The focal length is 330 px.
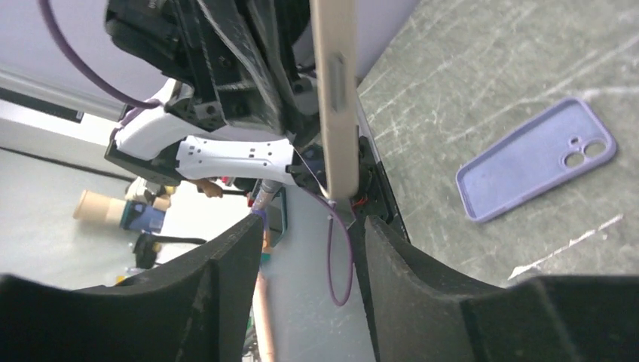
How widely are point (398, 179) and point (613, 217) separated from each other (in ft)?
0.919

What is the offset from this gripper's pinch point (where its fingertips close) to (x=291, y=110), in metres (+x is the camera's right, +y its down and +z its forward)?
(-0.011, -0.052, 0.009)

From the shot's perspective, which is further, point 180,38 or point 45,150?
point 45,150

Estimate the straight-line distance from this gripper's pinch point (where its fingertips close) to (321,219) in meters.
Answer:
0.549

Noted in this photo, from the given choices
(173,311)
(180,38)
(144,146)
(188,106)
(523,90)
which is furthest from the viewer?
(144,146)

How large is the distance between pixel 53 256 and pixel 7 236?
32.3 cm

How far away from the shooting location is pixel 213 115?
0.222 meters

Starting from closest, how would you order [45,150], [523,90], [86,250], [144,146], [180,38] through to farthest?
[180,38] → [523,90] → [144,146] → [86,250] → [45,150]

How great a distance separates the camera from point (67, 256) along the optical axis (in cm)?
239.8

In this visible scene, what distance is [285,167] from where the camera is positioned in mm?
498

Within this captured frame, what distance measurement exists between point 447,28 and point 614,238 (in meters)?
0.388

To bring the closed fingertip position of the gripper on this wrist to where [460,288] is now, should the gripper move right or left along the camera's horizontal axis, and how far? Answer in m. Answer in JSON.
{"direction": "right", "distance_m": 0.033}

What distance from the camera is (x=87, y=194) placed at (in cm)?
260.8

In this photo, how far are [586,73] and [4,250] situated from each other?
3208 millimetres

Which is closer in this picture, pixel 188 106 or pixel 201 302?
pixel 201 302

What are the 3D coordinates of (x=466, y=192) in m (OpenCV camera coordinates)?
(0.173, 0.016, 0.400)

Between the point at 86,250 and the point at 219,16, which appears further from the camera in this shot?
the point at 86,250

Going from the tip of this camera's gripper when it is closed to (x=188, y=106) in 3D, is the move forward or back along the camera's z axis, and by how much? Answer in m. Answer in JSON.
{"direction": "forward", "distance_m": 0.202}

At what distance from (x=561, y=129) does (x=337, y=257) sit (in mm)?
398

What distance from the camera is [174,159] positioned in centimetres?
51.7

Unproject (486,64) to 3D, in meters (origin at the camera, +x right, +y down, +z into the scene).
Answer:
(0.214, -0.153, 0.431)

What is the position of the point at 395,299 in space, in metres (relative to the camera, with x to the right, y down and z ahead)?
(0.016, 0.027, 0.075)

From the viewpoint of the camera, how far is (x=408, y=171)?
50.6 centimetres

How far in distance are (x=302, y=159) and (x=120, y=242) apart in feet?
9.014

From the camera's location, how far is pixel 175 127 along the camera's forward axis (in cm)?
40.6

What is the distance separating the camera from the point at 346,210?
614 millimetres

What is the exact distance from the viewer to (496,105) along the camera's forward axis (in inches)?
15.78
